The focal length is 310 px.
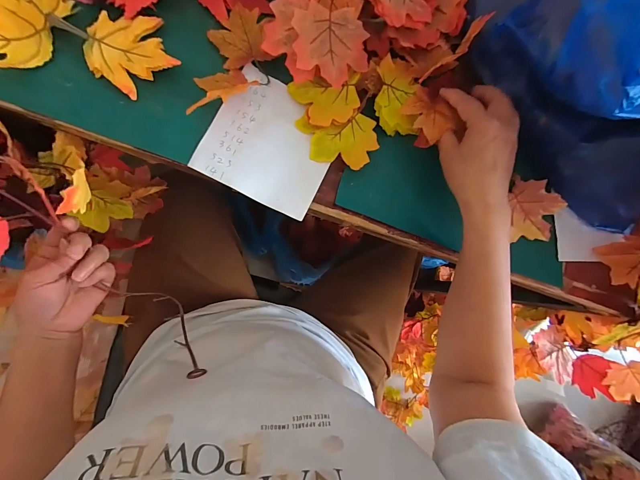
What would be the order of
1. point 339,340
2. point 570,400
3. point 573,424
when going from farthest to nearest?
point 570,400 → point 573,424 → point 339,340

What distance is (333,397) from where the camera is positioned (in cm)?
28.4

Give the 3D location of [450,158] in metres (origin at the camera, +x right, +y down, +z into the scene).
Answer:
(0.145, -0.090, 0.349)

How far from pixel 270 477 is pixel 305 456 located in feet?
0.091

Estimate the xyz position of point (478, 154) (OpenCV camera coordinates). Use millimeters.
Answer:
(162, -87, 321)

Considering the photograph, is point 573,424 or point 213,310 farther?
point 573,424

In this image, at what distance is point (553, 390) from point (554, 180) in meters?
1.309

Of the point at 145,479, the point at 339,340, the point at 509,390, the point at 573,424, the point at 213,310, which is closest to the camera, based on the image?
the point at 145,479

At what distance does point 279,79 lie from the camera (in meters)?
0.371

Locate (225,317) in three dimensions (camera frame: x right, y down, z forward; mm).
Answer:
(-135, 110, 449)

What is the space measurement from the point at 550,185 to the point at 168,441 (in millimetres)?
504

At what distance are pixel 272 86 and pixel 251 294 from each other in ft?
1.182

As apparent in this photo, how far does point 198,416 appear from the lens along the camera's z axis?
250 millimetres

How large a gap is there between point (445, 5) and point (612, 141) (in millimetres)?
247

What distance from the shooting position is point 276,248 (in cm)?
80.1

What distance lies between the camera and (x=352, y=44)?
14.14 inches

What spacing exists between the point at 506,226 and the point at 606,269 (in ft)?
0.693

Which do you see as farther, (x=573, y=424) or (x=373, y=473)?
(x=573, y=424)

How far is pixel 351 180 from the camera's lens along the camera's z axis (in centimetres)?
38.3

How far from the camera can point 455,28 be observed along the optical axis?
382mm

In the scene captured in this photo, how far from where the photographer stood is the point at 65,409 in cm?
34.1

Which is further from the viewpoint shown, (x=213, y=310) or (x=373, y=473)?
(x=213, y=310)

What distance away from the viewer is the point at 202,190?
1.790ft
